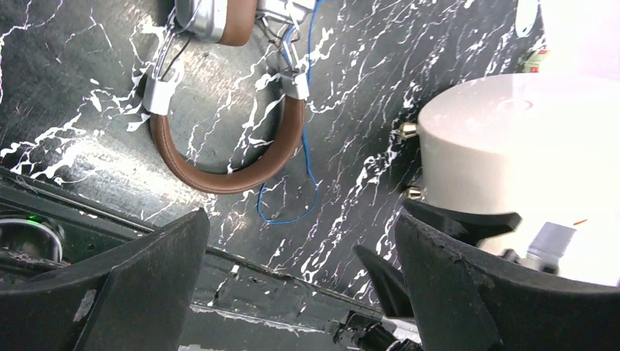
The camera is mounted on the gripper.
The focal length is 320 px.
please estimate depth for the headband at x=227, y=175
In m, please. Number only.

0.332

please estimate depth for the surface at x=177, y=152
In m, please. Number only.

0.284

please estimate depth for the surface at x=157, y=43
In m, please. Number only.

0.266

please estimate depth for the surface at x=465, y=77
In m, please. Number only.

0.561

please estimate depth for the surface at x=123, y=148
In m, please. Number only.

0.277

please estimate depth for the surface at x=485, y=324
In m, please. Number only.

0.074

